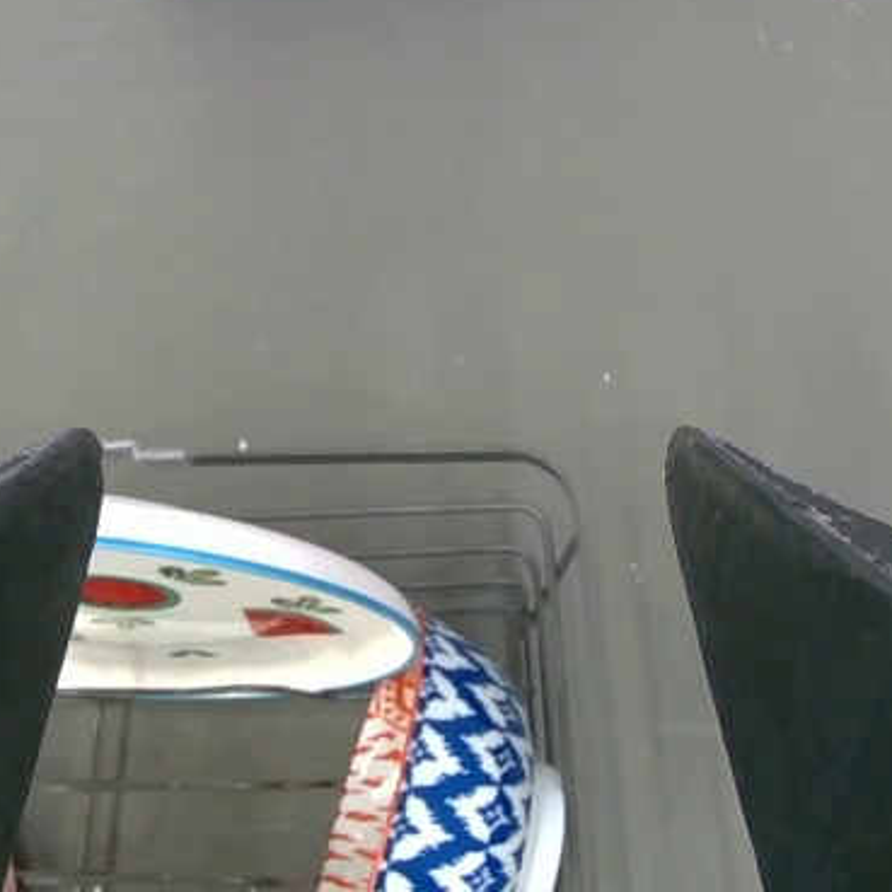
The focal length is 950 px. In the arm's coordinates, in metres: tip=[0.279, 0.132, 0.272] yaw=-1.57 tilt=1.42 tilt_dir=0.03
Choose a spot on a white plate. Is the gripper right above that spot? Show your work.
White plate: pixel (199, 600)
Spot straight below the gripper: (488, 658)
Gap right in the image: about -0.088 m
Gap up in the image: about 0.018 m
Image right, in the arm's axes = (cos(yaw), sin(yaw)) = (cos(-1.57), sin(-1.57)) = (0.001, -1.000)
Image up, in the arm's axes = (-sin(yaw), cos(yaw)) = (1.000, 0.001)
Move = gap right * image right + gap up * image up = -0.088 * (0.001, -1.000) + 0.018 * (1.000, 0.001) = (0.018, 0.088) m
Target = tip + move = (0.279, 0.132) + (0.018, 0.088) = (0.297, 0.220) m
Distance to move = sqrt(0.018^2 + 0.088^2) = 0.090 m
Lined up (within 0.02 m)? 0.090 >= 0.02, so no
